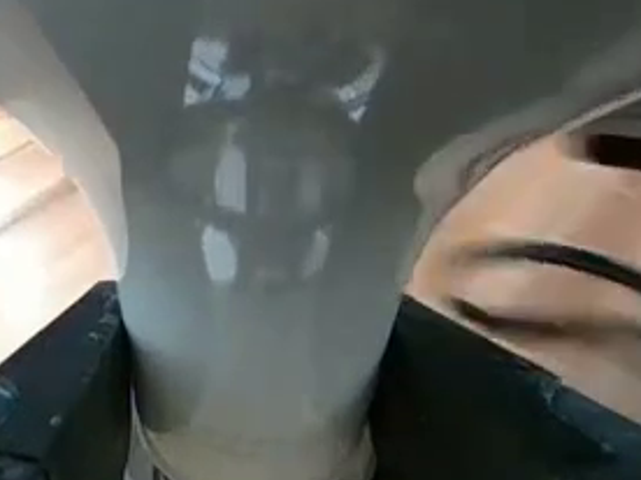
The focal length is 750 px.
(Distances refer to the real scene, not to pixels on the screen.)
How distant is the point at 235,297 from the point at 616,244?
233 mm

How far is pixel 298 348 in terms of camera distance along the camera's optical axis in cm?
7.6

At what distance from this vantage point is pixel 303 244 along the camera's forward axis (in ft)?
0.212

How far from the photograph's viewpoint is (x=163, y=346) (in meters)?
0.079

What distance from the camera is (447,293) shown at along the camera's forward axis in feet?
0.857

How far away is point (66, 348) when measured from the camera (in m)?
0.078

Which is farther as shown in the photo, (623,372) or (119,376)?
(623,372)

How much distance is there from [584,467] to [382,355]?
31mm

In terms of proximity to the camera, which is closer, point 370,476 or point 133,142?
point 133,142

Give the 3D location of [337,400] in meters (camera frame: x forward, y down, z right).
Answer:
(0.086, 0.017, 0.001)

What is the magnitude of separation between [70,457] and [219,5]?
0.041 metres

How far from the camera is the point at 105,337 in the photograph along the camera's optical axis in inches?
3.23

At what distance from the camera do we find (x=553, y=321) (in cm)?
24.8

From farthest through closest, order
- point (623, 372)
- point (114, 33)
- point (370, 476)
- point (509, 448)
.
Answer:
1. point (623, 372)
2. point (370, 476)
3. point (509, 448)
4. point (114, 33)

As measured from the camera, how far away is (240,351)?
0.075 meters

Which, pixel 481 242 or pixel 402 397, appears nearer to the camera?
pixel 402 397

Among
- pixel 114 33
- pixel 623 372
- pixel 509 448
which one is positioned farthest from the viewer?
pixel 623 372

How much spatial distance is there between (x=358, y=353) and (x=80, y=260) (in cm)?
21.4

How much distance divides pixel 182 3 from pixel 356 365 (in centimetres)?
4.8

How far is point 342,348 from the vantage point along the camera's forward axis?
0.260ft

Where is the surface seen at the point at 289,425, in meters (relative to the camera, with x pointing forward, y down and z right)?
(0.084, 0.020, -0.004)

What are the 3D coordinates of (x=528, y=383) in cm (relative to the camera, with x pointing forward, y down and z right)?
(8.0, 1.4, 1.9)
